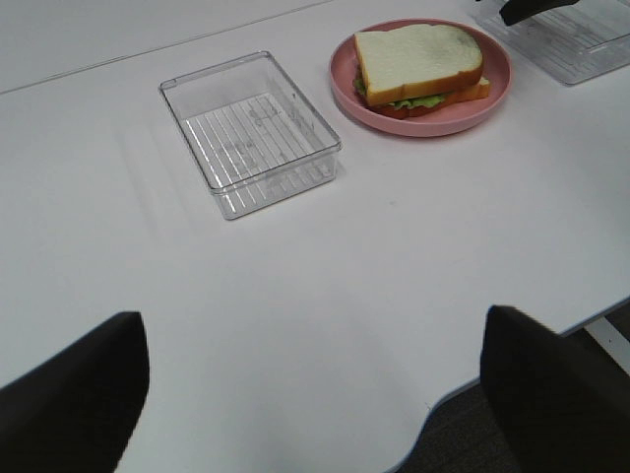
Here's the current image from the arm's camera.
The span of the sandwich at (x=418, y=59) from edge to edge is 13.9 cm.
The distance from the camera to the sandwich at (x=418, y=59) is 53.4 cm.
